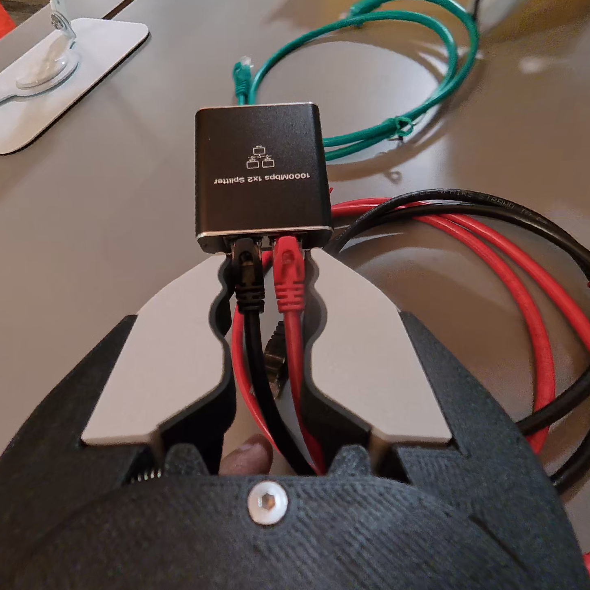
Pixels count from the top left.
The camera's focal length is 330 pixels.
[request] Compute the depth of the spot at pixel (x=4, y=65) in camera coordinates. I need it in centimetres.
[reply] 38.5 cm
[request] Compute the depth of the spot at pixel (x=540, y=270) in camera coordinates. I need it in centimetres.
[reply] 16.7 cm
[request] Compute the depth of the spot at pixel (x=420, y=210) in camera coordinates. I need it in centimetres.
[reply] 18.6 cm
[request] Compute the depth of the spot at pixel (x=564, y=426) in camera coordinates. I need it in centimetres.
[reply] 14.5 cm
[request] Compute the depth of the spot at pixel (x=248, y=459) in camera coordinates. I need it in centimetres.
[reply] 14.8 cm
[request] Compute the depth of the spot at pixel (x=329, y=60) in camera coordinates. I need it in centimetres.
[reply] 28.0 cm
